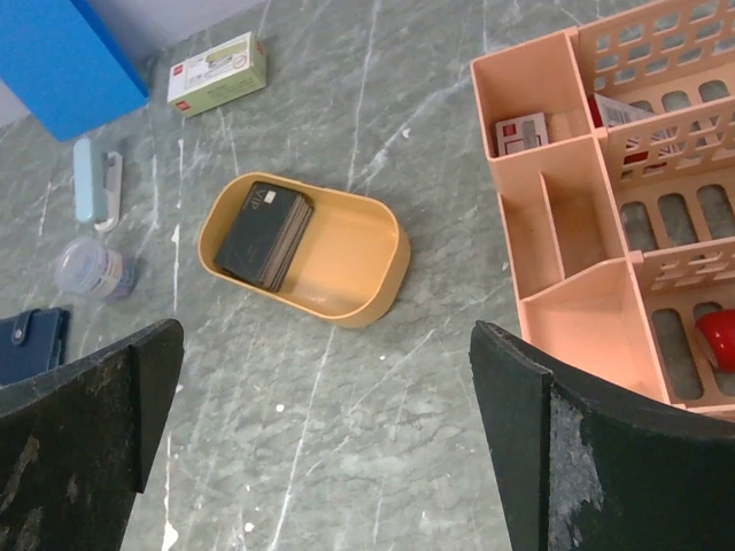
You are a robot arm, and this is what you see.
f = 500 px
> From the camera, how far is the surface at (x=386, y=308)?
394 mm
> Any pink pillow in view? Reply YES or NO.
NO
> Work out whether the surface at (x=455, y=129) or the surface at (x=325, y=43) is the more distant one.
The surface at (x=325, y=43)
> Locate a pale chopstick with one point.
I can't see the pale chopstick here.
